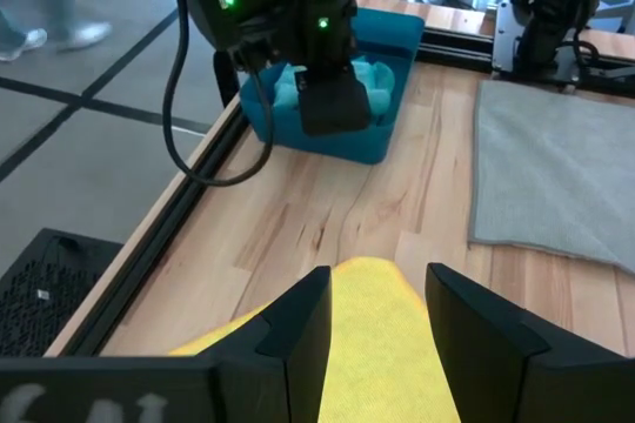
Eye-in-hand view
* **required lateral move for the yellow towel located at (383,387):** right
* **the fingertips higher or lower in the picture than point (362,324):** higher
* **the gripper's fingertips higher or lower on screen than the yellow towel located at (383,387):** higher
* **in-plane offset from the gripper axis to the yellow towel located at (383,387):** right by 1.0 in / down by 7.4 in
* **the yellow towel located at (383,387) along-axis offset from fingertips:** 6.0 in
